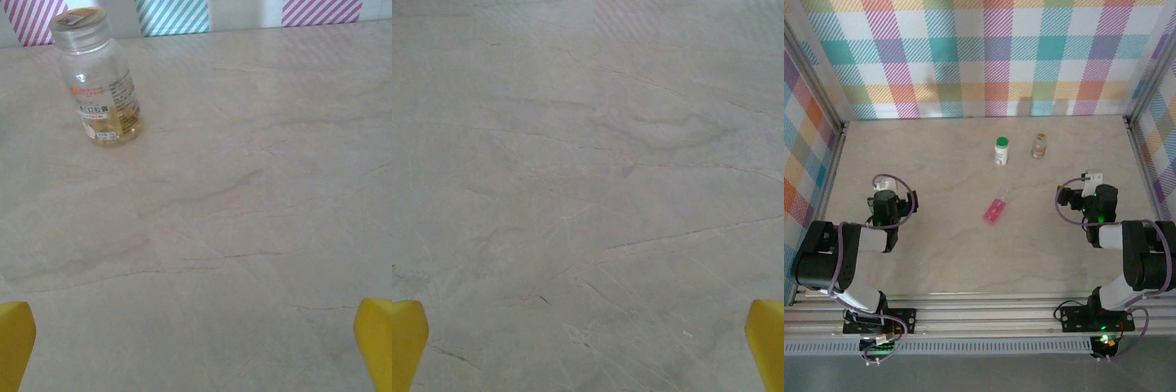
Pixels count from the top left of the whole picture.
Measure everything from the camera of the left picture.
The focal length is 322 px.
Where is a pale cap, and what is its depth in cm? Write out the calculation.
Location: (83, 31)
Opposite edges: (54, 36), (107, 22)
Span in pixels = √((107 - 54)² + (36 - 22)²) = 55 px
Actual span ≈ 3.6 cm
Depth = focal length × actual span / span in pixels = 322 × 3.6 / 55 = 21.1 cm
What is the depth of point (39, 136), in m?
0.295
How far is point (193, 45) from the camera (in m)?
0.379
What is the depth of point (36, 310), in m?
0.183
